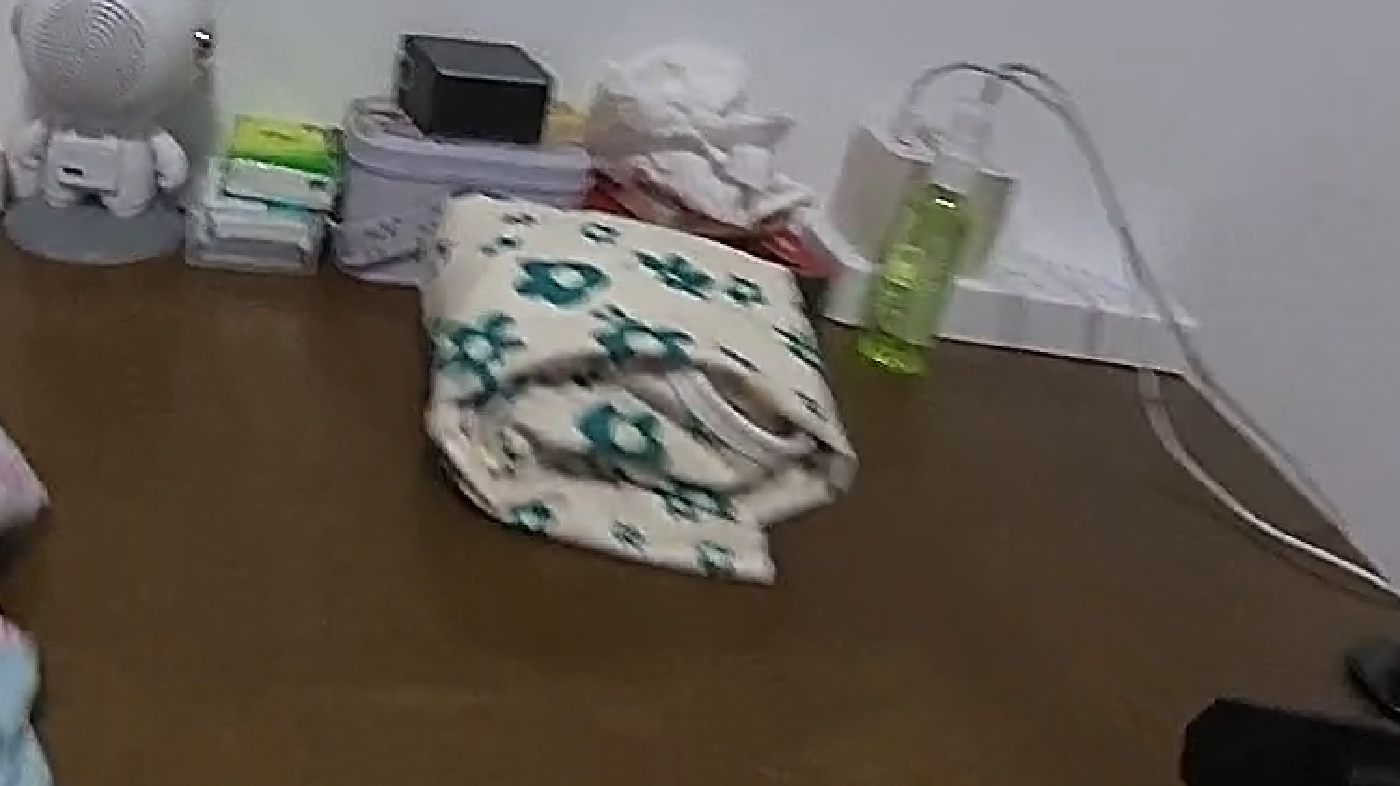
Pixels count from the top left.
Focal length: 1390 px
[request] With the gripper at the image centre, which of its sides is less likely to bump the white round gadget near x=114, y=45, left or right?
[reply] Right.
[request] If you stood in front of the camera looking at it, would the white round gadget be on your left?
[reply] No.
